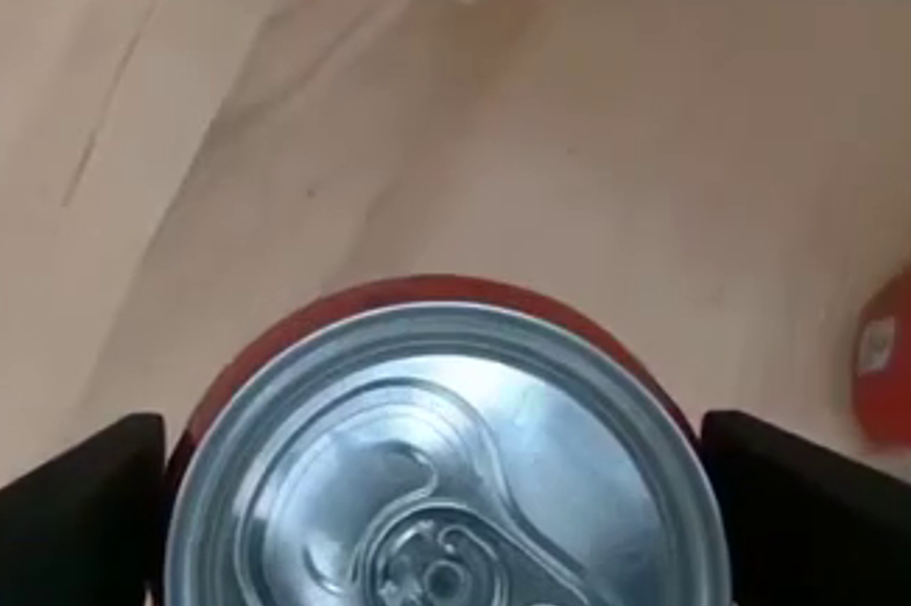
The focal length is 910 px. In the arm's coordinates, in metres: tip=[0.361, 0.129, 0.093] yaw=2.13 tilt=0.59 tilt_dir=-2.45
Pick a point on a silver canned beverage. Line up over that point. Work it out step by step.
Silver canned beverage: at (442, 590)
Where the gripper would land: (443, 440)
Offset right in the image ~ -0.001 m
Offset up in the image ~ -0.016 m
Image right, in the arm's axes = (cos(yaw), sin(yaw)) = (cos(2.13), sin(2.13)) = (-0.531, 0.848)
Image up, in the arm's axes = (-sin(yaw), cos(yaw)) = (-0.848, -0.531)
Move = offset right * image right + offset up * image up = -0.001 * (-0.531, 0.848) + (-0.016) * (-0.848, -0.531) = (0.014, 0.008) m
New position = tip + move = (0.361, 0.129) + (0.014, 0.008) = (0.375, 0.137) m
Distance to move = sqrt(0.014**2 + 0.008**2) = 0.016 m
Lined up before the move (within 0.02 m)? 0.016 < 0.02, so yes
